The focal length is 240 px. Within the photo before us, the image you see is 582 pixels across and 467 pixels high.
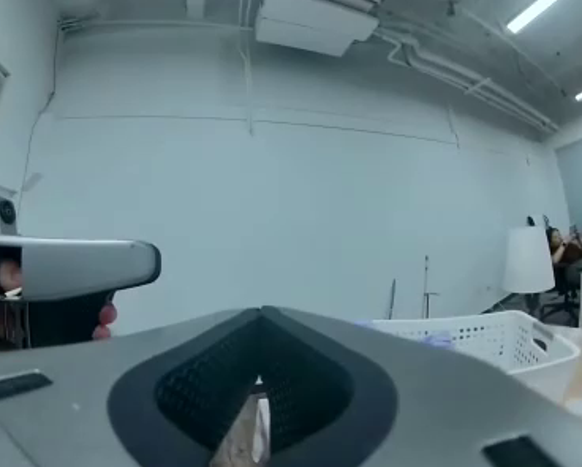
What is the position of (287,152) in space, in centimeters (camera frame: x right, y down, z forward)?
(-2.4, -61.0, 174.2)

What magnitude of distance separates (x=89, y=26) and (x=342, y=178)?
255.6cm

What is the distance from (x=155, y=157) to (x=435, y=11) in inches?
128.20

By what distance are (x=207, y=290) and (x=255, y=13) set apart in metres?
2.256

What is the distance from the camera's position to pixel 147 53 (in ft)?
4.484

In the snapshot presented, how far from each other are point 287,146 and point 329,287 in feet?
3.662

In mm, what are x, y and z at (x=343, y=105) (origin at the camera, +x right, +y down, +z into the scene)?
(502, -1128, 1927)

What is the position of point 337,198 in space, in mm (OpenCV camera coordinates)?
(369, -266, 1861)

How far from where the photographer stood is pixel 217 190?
157.5cm

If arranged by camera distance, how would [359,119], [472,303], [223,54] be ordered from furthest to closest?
1. [472,303]
2. [359,119]
3. [223,54]

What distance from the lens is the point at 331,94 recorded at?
1.894 meters

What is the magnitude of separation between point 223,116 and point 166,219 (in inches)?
34.14

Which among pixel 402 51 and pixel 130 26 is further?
pixel 402 51

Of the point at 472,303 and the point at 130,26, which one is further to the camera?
the point at 472,303

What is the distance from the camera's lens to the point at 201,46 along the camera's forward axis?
4.969 ft

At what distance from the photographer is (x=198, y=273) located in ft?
5.005

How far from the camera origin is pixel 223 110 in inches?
62.58

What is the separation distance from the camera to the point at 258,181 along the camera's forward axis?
1.666 metres

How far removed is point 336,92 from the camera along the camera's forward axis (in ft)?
6.267

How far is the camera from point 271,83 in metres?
1.713

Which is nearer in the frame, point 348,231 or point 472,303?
point 348,231

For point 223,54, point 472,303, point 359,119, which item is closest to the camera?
point 223,54

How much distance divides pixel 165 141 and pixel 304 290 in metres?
1.465
